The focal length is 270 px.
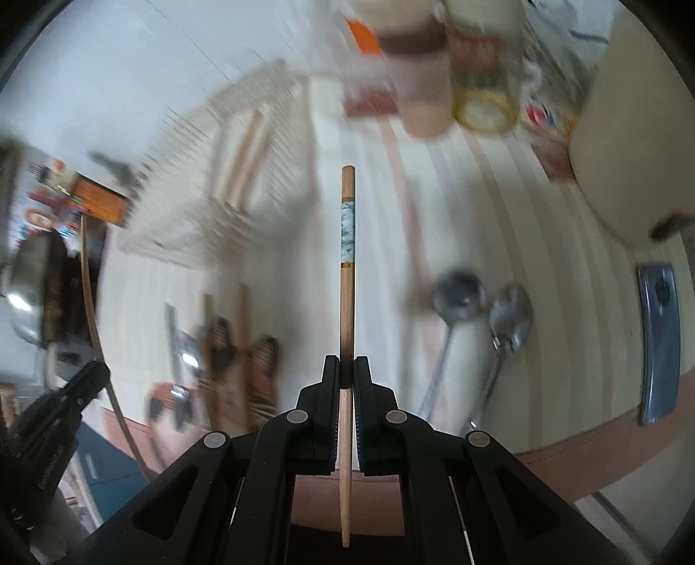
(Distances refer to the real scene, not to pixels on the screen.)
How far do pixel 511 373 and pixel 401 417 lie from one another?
16.1 cm

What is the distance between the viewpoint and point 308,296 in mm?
250

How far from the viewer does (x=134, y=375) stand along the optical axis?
1.084 ft

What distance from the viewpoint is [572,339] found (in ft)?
0.558

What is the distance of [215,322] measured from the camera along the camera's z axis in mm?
282

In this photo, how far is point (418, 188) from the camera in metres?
0.233

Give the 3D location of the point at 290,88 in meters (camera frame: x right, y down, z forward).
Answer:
(-0.086, -0.309, 0.315)

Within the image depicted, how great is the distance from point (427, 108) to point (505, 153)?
0.090 metres

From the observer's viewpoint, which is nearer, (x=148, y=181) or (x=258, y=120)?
(x=258, y=120)

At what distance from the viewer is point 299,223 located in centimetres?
26.5

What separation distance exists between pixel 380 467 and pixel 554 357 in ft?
0.646

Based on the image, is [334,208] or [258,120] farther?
[258,120]

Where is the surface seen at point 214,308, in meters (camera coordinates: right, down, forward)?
(-0.153, 0.018, 0.286)

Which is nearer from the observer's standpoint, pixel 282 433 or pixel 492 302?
pixel 282 433

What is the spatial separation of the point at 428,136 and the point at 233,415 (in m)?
0.357

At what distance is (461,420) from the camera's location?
191mm

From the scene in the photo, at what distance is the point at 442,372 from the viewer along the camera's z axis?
203mm
